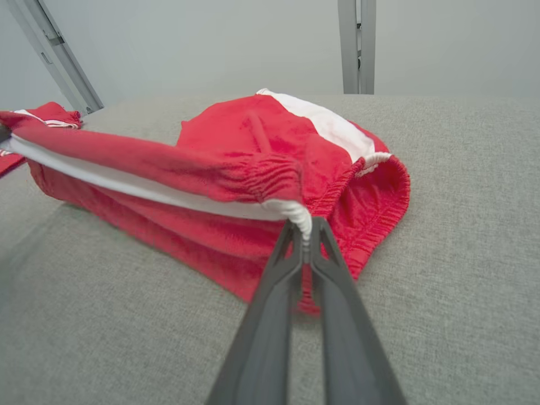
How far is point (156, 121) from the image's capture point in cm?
44.1

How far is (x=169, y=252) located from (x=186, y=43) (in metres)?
0.78

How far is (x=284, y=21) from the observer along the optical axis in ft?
2.11

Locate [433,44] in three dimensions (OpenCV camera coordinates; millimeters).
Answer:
(335, -324, 529)

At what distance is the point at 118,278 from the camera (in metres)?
0.22

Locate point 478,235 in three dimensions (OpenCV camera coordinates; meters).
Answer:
(0.134, 0.022, 0.164)

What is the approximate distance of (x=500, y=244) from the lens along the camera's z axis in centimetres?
15.7

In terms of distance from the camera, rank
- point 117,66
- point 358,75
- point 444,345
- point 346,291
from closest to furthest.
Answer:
point 346,291 < point 444,345 < point 358,75 < point 117,66

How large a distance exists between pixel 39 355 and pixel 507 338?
0.28 metres

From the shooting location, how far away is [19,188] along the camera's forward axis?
0.38 metres

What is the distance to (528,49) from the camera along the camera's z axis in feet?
1.51

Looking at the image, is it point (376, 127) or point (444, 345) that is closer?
point (444, 345)

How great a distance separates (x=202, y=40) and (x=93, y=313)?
771 mm

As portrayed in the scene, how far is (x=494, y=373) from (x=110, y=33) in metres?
1.16

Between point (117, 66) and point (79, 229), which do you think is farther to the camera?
point (117, 66)

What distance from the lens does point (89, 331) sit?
19.6 cm

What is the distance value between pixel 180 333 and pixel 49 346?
100mm

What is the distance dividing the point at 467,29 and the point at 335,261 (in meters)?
0.65

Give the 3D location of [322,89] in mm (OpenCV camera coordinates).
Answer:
(135, -292, 705)

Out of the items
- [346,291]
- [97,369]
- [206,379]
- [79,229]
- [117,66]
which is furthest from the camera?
[117,66]

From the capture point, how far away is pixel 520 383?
110 millimetres

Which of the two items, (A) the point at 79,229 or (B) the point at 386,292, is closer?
(B) the point at 386,292

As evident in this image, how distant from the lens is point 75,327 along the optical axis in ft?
0.66
